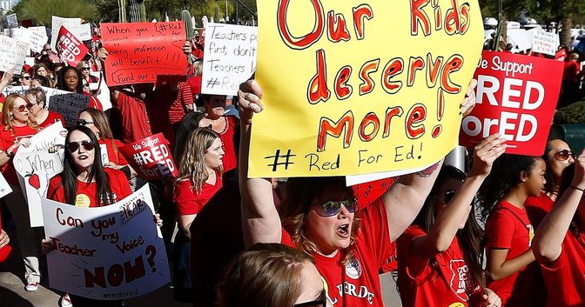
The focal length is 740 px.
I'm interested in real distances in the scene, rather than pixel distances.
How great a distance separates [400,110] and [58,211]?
2.79m

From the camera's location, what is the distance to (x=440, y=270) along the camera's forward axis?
11.2ft

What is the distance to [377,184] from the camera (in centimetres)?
476

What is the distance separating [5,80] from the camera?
33.7 feet

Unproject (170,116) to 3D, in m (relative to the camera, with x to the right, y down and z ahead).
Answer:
(-1.48, -0.46, 9.14)

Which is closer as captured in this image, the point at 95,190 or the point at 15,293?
the point at 95,190

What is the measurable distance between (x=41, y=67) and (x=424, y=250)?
13049mm

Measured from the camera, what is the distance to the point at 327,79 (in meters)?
2.65

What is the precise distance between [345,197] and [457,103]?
62cm

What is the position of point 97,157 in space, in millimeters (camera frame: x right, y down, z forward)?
(-1381, 31, 5349)

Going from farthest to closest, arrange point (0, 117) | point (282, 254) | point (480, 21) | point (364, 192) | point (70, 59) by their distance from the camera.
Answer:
point (70, 59) > point (0, 117) > point (364, 192) > point (480, 21) > point (282, 254)

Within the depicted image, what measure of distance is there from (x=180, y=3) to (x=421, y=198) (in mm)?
48467

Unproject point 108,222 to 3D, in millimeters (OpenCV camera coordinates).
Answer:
(-1191, 447, 4886)

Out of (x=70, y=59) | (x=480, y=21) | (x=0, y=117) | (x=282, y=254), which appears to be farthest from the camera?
(x=70, y=59)

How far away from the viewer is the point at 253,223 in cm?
276

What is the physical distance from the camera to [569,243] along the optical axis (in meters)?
3.46

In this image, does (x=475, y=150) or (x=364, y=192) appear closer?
(x=475, y=150)

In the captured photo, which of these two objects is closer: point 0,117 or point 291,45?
point 291,45

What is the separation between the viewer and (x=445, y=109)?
299cm

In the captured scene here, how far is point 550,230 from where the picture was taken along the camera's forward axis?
3204 mm

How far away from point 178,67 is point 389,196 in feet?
19.4

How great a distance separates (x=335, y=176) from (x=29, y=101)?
6.12 metres

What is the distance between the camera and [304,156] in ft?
8.64
